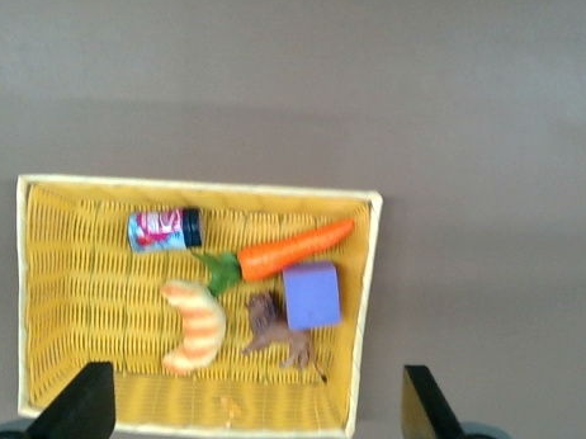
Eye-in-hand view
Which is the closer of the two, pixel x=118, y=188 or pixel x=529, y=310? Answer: pixel x=118, y=188
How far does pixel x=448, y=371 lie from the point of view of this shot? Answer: 635 millimeters
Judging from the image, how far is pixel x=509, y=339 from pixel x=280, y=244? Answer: 322 millimeters
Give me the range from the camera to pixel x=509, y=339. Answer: 630 millimeters
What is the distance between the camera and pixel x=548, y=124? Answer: 588 millimeters
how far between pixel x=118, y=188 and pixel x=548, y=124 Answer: 509 millimeters
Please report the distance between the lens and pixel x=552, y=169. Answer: 597 millimeters
